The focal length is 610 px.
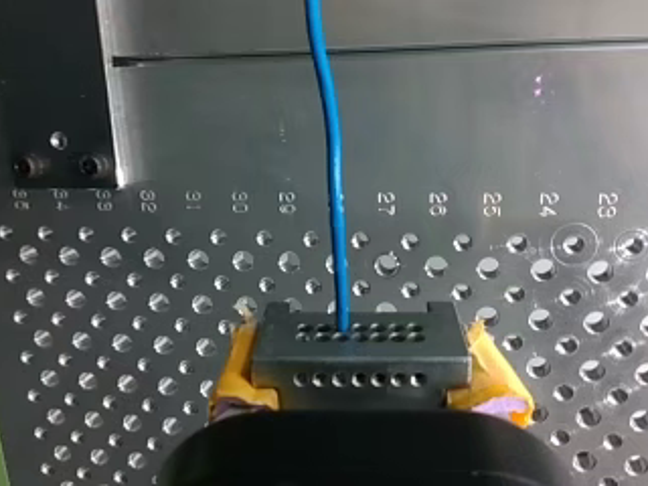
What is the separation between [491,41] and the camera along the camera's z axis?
0.213m

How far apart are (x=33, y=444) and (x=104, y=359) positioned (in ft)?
0.212

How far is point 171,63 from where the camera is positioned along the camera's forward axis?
241mm

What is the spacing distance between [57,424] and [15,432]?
1.01 inches

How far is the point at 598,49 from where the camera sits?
8.09 inches

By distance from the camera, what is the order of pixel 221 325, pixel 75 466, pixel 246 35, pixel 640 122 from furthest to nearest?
1. pixel 75 466
2. pixel 221 325
3. pixel 246 35
4. pixel 640 122

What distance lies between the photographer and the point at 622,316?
0.739 feet

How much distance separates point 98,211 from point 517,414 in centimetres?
20.9

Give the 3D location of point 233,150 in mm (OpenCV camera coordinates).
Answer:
(-36, -36, 244)

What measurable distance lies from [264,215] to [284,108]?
4.3cm

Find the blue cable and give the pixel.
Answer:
[333, 150]

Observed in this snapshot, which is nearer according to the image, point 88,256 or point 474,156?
point 474,156

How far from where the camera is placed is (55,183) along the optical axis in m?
0.259

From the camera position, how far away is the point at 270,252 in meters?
0.251

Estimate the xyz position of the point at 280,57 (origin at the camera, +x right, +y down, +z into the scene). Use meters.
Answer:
(-0.016, -0.069, 0.231)

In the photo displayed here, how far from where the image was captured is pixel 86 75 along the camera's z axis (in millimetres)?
247

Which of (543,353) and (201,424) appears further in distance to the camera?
(201,424)

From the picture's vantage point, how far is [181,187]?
253mm
